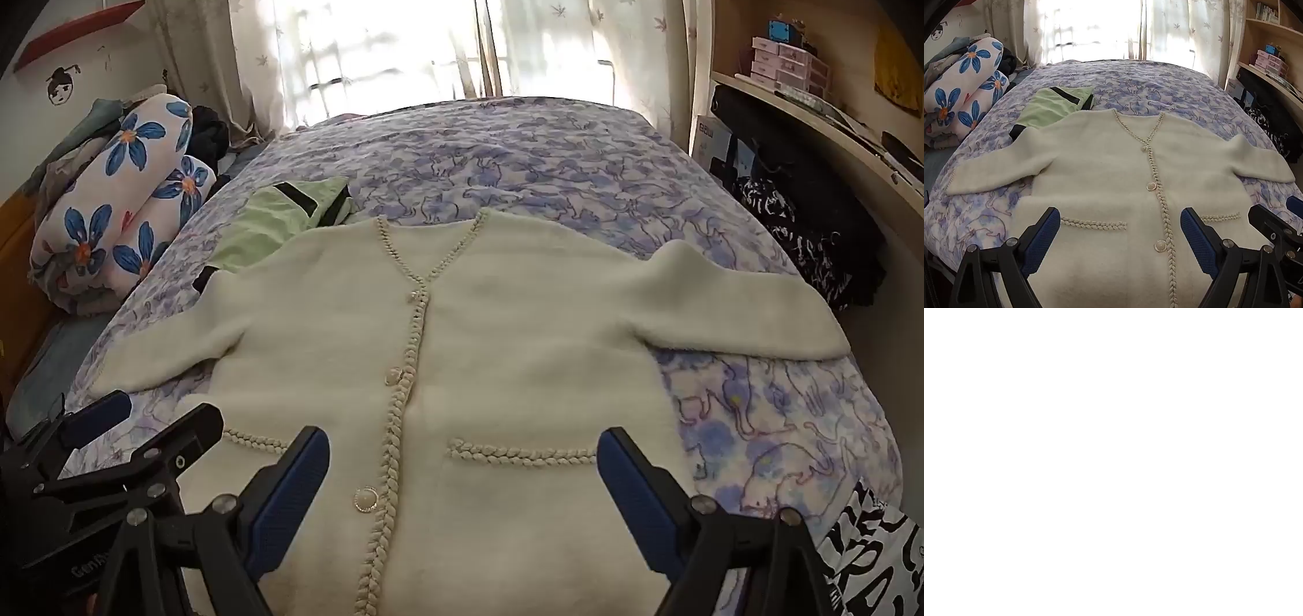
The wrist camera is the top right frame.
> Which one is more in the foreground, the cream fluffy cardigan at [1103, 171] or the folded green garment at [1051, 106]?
The cream fluffy cardigan, by the look of it.
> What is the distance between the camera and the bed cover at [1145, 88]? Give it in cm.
I'd estimate 74.8 cm.
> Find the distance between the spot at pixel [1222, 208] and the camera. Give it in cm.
Roughly 27.6 cm from the viewpoint.
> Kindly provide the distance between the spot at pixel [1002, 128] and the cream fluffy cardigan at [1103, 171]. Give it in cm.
Roughly 50.2 cm in a straight line.
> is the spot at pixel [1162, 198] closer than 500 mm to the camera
yes
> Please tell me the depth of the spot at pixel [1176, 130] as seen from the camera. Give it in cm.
I'd estimate 50.3 cm.
